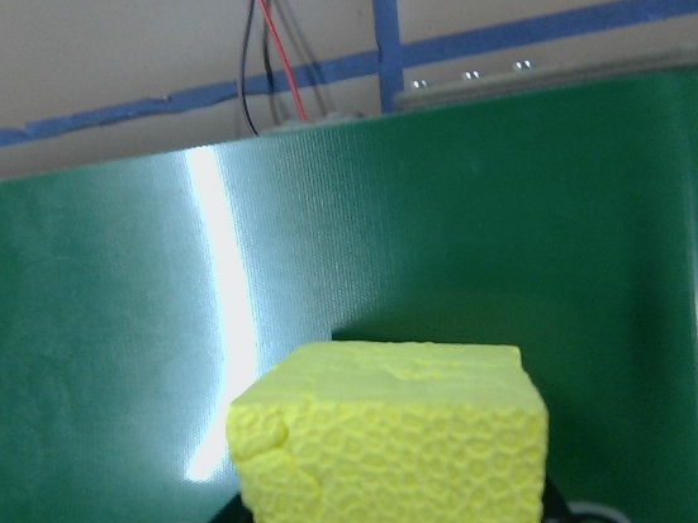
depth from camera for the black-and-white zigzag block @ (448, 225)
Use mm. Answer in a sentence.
The camera can't see the black-and-white zigzag block from here.
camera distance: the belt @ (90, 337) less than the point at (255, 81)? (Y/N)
Y
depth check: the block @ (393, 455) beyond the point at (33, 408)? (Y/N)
N
